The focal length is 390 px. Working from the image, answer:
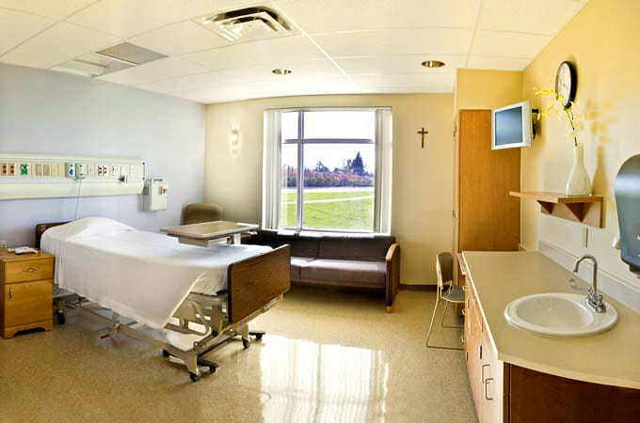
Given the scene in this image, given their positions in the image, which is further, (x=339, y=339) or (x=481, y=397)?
(x=339, y=339)

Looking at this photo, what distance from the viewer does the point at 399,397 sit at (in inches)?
102

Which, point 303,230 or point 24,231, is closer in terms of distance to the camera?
point 24,231

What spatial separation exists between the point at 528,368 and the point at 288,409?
159cm

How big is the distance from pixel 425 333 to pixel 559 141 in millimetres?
1990

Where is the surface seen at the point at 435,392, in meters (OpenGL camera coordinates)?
(0.77, -1.21, -2.64)

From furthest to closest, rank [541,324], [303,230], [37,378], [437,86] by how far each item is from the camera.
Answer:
1. [303,230]
2. [437,86]
3. [37,378]
4. [541,324]

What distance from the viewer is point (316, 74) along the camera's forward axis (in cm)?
418

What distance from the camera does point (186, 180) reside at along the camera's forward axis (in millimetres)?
5656

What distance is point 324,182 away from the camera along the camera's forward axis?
543 cm

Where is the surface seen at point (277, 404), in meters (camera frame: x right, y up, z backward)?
(-0.27, -1.23, -2.50)

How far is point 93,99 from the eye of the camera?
4402mm

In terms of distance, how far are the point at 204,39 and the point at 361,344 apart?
286cm

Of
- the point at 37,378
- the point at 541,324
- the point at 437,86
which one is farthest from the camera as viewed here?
the point at 437,86

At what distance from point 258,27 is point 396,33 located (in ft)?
3.40

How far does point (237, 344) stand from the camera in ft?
11.2

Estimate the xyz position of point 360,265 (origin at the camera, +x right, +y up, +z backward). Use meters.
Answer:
(0.48, -0.63, -4.60)

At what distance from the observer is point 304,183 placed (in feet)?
18.0

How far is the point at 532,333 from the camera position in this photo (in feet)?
5.09

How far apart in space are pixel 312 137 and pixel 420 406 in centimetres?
378

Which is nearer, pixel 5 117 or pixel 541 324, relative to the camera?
pixel 541 324

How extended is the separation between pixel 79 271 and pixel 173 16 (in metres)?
2.30

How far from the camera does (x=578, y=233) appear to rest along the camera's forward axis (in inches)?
98.5
